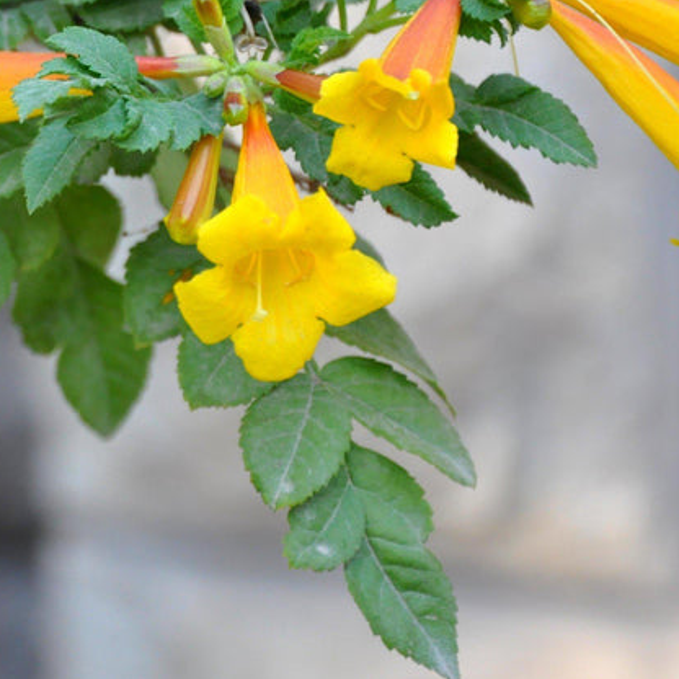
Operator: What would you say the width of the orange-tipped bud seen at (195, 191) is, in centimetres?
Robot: 0.6 centimetres
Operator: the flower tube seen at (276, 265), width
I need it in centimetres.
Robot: 3.5 centimetres
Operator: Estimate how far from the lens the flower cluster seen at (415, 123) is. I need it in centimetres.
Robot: 29.5 centimetres
